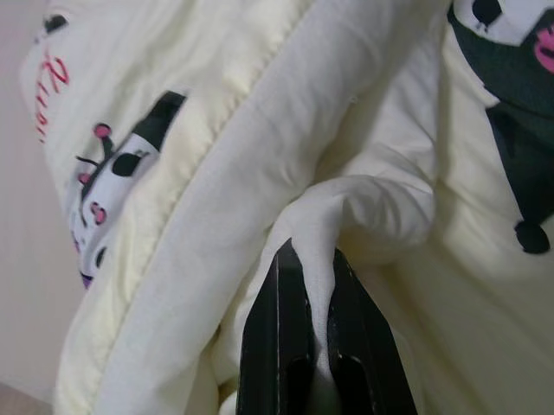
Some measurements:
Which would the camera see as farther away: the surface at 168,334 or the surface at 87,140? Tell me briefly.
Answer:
I'd go with the surface at 87,140.
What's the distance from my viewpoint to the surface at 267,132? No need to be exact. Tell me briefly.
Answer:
5 in.
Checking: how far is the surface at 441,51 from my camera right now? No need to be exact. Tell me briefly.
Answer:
Depth: 8 in.
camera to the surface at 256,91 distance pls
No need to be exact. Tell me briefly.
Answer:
The camera is 5 in from the surface at 256,91.
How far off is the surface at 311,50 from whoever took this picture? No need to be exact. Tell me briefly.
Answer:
Around 5 in.
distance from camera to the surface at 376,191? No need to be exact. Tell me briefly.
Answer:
Estimated at 5 in.
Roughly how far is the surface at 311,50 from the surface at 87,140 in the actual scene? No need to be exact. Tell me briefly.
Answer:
About 10 in, straight-line.
